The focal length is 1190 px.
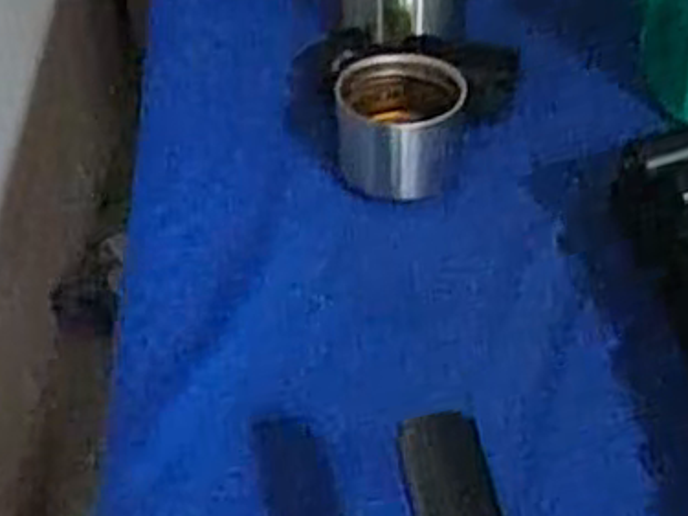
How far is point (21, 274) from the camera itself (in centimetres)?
140.8

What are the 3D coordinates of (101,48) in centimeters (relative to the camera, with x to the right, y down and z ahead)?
(-31.6, -27.3, 154.5)

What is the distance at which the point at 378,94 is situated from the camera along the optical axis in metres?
0.583

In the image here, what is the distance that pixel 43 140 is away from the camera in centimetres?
162.8

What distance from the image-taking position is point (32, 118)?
158.7 centimetres

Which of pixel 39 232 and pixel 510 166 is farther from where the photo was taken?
pixel 39 232

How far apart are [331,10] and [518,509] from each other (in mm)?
328

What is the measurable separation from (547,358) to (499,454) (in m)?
0.047

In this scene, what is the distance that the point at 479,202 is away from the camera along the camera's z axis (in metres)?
0.555

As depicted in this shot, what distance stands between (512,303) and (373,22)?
218mm

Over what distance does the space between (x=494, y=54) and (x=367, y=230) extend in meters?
0.142

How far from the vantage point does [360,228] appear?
560 millimetres

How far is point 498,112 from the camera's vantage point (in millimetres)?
604

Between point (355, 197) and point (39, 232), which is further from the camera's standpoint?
point (39, 232)

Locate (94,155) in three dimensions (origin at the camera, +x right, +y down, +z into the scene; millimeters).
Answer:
(-331, -136, 1572)

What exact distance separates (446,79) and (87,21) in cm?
104.0

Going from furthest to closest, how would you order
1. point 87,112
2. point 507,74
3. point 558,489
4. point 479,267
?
1. point 87,112
2. point 507,74
3. point 479,267
4. point 558,489

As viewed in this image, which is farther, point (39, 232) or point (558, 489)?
point (39, 232)

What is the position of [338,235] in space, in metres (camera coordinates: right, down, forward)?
(-0.003, -0.010, 0.559)

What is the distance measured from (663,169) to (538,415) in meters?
0.118

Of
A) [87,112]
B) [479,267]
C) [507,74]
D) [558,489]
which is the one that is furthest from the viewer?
[87,112]

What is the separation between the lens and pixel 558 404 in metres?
0.474

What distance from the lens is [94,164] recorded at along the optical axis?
61.49 inches
